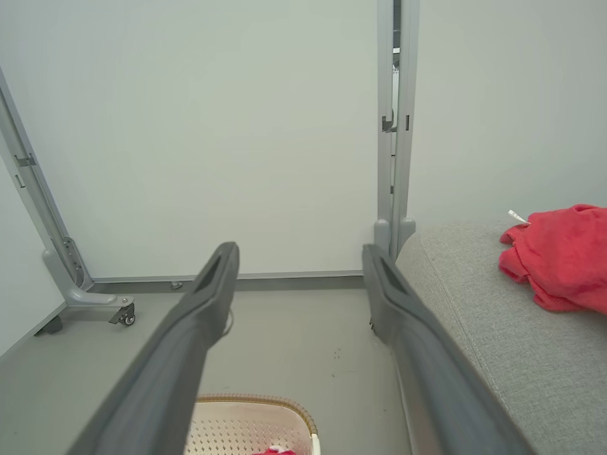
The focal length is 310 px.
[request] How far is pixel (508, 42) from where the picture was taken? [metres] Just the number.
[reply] 0.659
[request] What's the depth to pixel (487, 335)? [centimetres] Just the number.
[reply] 32.6
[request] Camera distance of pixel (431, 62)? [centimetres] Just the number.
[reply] 68.6
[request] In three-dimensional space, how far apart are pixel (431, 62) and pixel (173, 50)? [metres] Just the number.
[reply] 0.587
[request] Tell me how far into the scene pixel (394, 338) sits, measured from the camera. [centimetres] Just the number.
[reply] 8.3
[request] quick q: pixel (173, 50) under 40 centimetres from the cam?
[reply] No.
